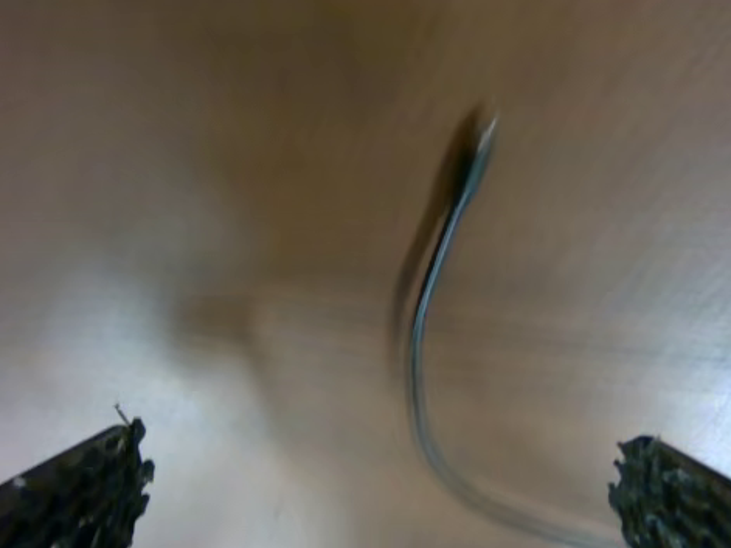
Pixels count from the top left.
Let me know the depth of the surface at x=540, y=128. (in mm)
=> 162 mm
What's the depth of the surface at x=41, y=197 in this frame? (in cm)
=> 23.7 cm
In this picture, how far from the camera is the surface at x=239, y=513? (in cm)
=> 29.2 cm
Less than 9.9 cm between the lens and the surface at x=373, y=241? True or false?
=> false
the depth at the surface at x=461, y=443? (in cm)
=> 22.5 cm
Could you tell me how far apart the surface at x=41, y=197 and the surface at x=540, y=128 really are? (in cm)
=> 22.0 cm
